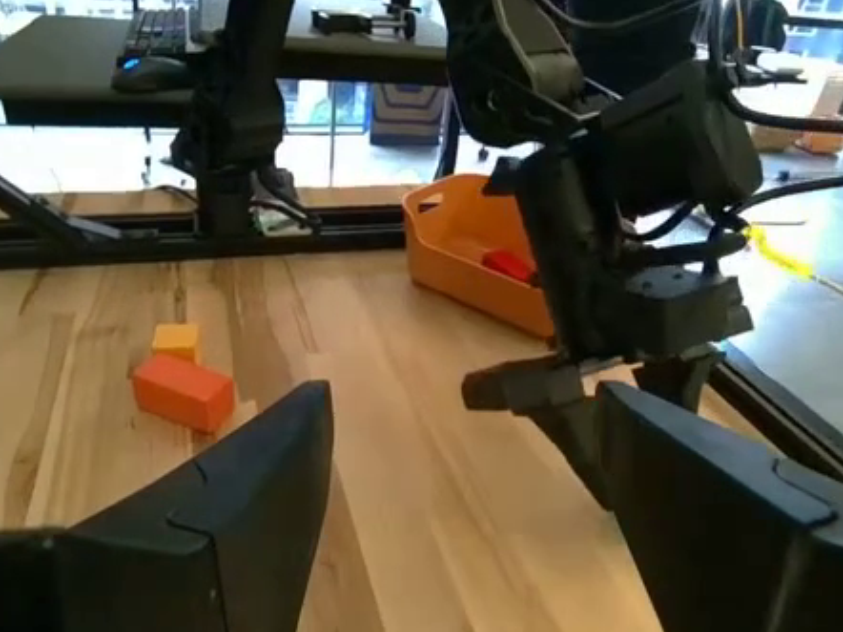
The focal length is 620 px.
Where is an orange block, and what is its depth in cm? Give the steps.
Pixel: (182, 392)
Edge pixels: (135, 374), (231, 410)
Size in pixels = sqrt((231 - 135)^2 + (410 - 374)^2) = 103 px
Actual size: about 6.7 cm
Distance = focal length * actual size / size in pixels = 620 * 6.7 / 103 = 40.3 cm
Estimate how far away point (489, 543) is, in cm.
35.9
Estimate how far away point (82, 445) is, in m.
0.39
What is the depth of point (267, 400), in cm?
44.2
